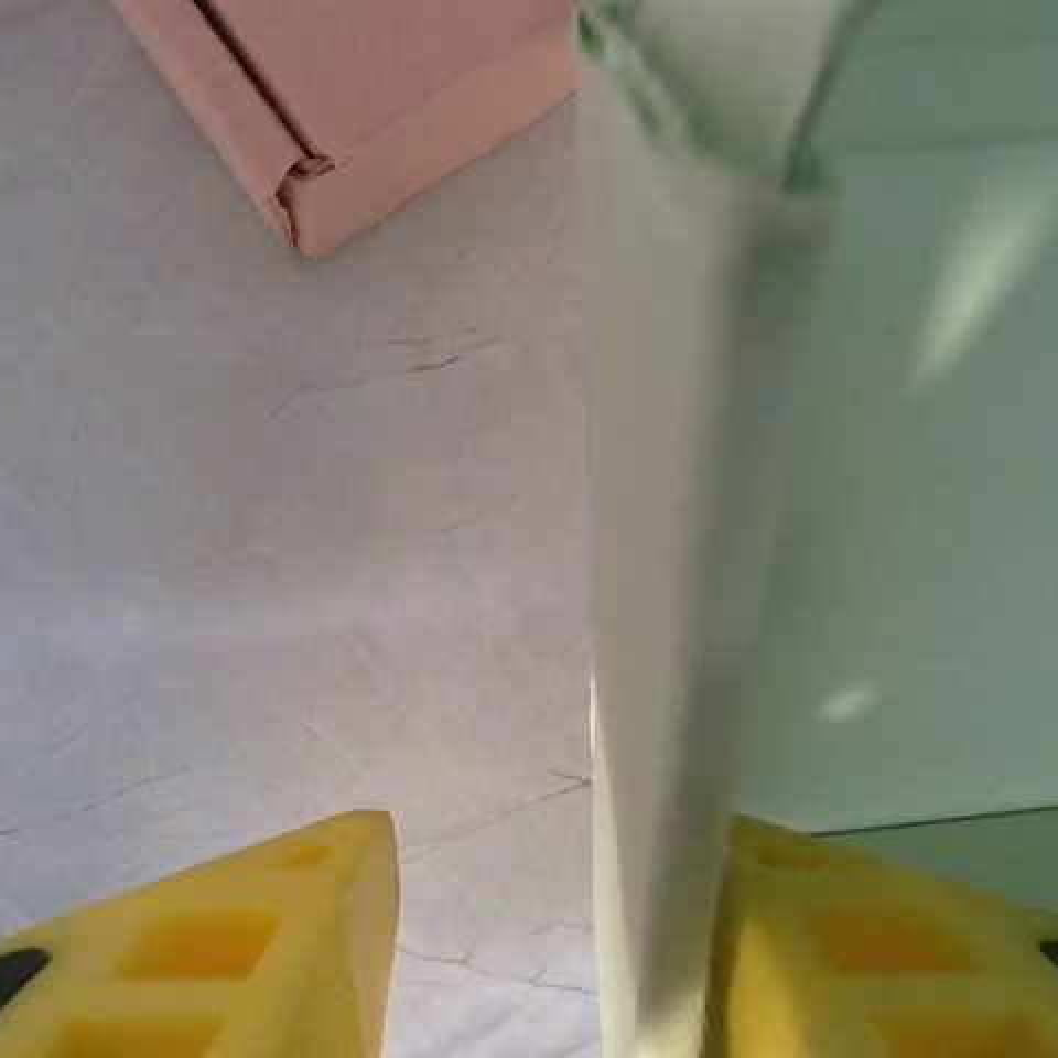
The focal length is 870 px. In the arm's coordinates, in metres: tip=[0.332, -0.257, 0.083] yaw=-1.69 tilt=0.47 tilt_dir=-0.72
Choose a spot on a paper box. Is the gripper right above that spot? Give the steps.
Paper box: at (338, 109)
Where the gripper would land: (441, 708)
Gap right in the picture ≈ -0.018 m
Gap up in the picture ≈ 0.082 m
Picture right, in the arm's axes = (cos(yaw), sin(yaw)) = (cos(-1.69), sin(-1.69)) = (-0.119, -0.993)
Picture up, in the arm's axes = (-sin(yaw), cos(yaw)) = (0.993, -0.119)
Move = gap right · picture right + gap up · picture up = -0.018 · (-0.119, -0.993) + 0.082 · (0.993, -0.119) = (0.084, 0.008) m
New position = tip + move = (0.332, -0.257) + (0.084, 0.008) = (0.416, -0.249) m
Distance to move = √(0.084² + 0.008²) = 0.084 m
Lined up (within 0.02 m)? 0.084 ≥ 0.02, so no
